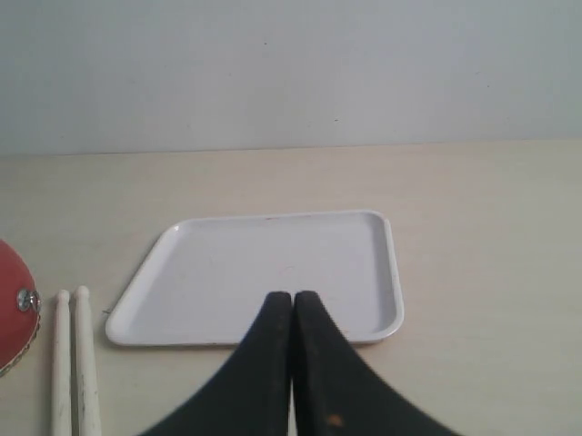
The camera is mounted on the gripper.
Query: Is the tray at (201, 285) leftwards compared to the claw? Return a boolean.
Result: true
Query: Is the drum leftwards compared to the claw? Return a boolean.
Result: true
Query: how far do I still have to push forward to be even with the tray
(in cm)
Result: 28.8 cm
Query: Along the line the hand is pointing, how far ahead of the fingertips does the drum lie (cm)?
Result: 24.1 cm
